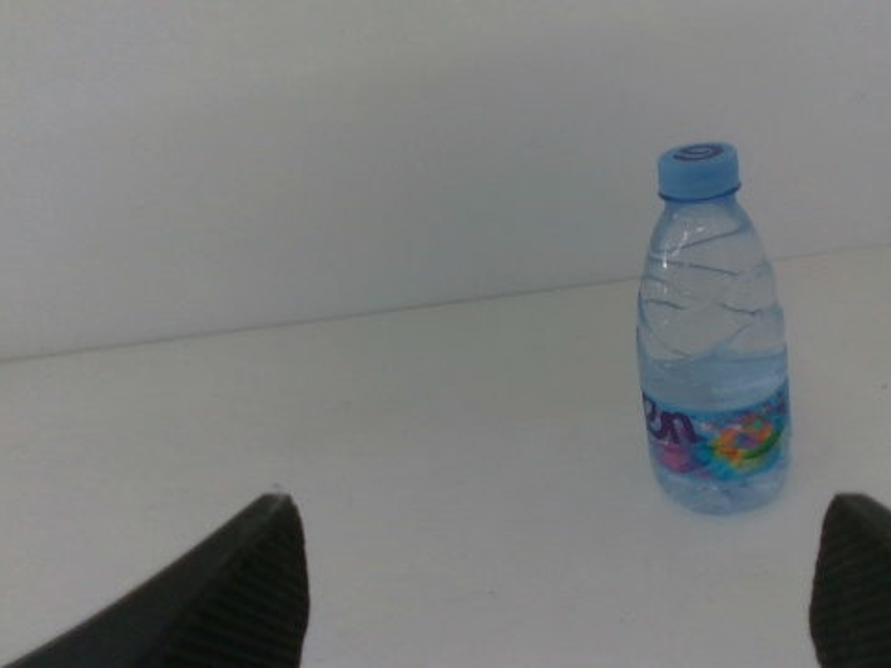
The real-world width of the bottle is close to 0.059 m.
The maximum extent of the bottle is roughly 0.159 m.
